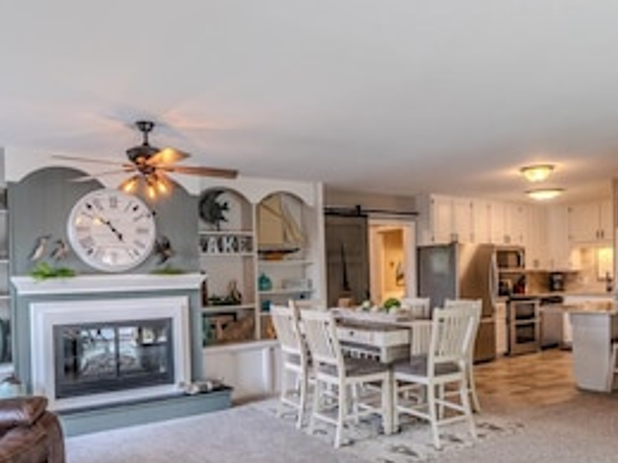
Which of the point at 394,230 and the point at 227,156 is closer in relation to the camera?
the point at 227,156

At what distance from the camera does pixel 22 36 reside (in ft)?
8.27

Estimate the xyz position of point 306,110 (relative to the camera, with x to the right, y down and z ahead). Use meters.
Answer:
(0.01, -0.75, 3.61)

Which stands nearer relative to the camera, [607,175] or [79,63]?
[79,63]

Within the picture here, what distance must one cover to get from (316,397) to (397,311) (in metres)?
1.14

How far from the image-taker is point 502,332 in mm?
7550

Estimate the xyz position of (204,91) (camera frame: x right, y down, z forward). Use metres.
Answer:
(-0.58, -0.76, 3.22)

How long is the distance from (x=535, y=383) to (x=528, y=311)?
2.28m

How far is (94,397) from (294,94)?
3.26 m

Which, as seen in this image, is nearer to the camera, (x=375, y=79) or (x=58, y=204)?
(x=375, y=79)

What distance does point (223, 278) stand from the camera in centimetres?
615

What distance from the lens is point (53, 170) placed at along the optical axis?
4938mm

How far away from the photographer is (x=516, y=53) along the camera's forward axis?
268 cm

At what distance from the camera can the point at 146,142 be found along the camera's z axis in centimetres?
402

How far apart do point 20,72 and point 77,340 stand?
2.61 m

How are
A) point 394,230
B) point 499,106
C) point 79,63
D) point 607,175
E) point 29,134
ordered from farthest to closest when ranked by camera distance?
1. point 394,230
2. point 607,175
3. point 29,134
4. point 499,106
5. point 79,63

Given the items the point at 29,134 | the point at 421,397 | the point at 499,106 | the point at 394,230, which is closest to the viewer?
the point at 499,106

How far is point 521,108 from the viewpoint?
359cm

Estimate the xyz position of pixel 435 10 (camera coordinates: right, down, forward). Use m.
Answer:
(0.52, -0.86, 2.23)

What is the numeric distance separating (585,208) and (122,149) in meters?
6.67

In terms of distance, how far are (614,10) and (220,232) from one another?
4.45 metres

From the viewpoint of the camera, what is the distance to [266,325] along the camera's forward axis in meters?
6.18

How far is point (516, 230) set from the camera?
8.25 meters
